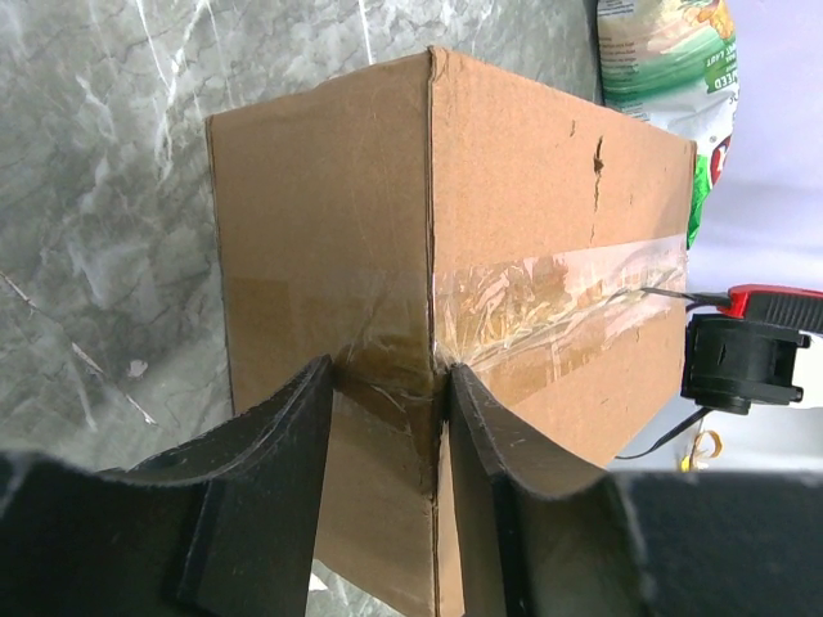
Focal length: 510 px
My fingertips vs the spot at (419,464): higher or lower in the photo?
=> higher
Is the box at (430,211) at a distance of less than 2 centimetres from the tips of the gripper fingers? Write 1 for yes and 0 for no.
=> 0
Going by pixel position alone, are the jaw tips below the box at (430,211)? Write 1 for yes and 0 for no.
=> 1
